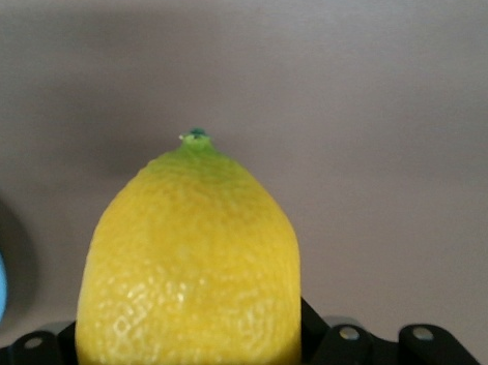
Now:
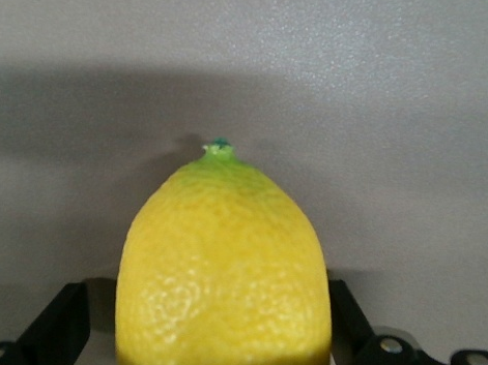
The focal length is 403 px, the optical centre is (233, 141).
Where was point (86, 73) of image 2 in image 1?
[288, 130]
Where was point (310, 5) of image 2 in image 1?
[378, 95]
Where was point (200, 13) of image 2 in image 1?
[334, 103]
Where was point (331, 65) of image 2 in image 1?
[387, 117]
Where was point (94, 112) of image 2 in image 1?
[291, 144]
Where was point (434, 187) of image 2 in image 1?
[431, 161]
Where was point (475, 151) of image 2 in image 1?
[449, 145]
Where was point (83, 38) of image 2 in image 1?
[287, 117]
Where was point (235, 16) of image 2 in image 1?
[348, 102]
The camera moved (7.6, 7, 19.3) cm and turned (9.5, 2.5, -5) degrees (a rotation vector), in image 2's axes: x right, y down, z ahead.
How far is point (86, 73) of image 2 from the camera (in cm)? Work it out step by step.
Match in image 1: (288, 130)
Lens distortion: small
Without the rotation = (288, 130) rotated by (-9.5, -2.5, 5) degrees = (268, 201)
Parallax in x = 268 - 86 = 182 px
Pixels from centre = 268 - 233 = 35 px
Depth = (focal length × move right - pixels from centre × move ahead) / parallax = (403 × 7.6 - 35 × 19.3) / 182 = (3062.8 - 675.5) / 182 = 2387.3 / 182 = 13.1 cm
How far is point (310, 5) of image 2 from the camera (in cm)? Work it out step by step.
Match in image 1: (378, 95)
Lens distortion: small
Without the rotation = (378, 95) rotated by (-9.5, -2.5, 5) degrees = (359, 174)
Parallax in y = 174 - 5 = 169 px
Pixels from centre = 174 - 141 = 33 px
Depth = (focal length × move down - pixels from centre × move ahead) / parallax = (403 × 7 - 33 × 19.3) / 169 = (2821 - 636.9) / 169 = 2184.1 / 169 = 12.9 cm
